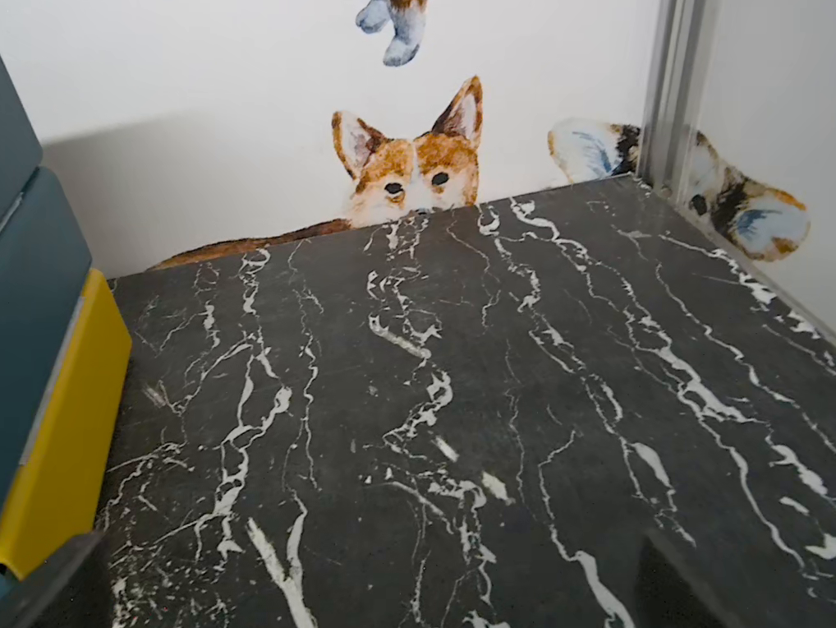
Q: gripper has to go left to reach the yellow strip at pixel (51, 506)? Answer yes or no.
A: yes
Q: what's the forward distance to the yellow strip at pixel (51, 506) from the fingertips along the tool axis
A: approximately 124 millimeters
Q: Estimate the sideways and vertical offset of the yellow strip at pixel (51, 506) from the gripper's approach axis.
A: 160 millimeters to the left and 139 millimeters down
